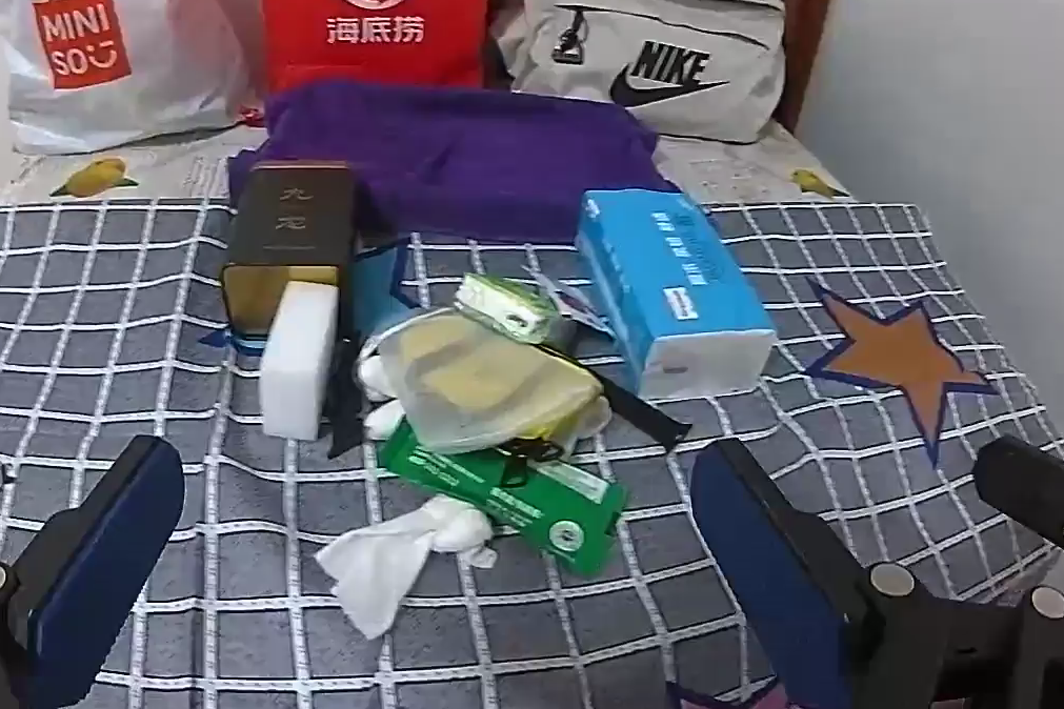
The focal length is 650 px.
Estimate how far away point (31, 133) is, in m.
0.566
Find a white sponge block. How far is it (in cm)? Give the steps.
Pixel: (304, 327)
Edge pixels: (283, 438), (309, 283)
Apparent size = √((309 - 283)² + (438 - 283)²) = 157 px
True size ≈ 8.9 cm
Distance from the camera = focal length · true size / apparent size = 650 · 8.9 / 157 = 36.8 cm
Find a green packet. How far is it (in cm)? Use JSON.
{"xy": [562, 507], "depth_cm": 31.0}
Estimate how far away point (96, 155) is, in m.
0.575
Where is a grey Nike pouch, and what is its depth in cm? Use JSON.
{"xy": [690, 61], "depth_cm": 64.0}
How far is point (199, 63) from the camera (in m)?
0.565
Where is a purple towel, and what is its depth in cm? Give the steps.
Pixel: (445, 161)
Edge pixels: (264, 143), (667, 182)
Apparent size = √((667 - 264)² + (182 - 143)²) = 405 px
True size ≈ 34.9 cm
Distance from the camera = focal length · true size / apparent size = 650 · 34.9 / 405 = 56.0 cm
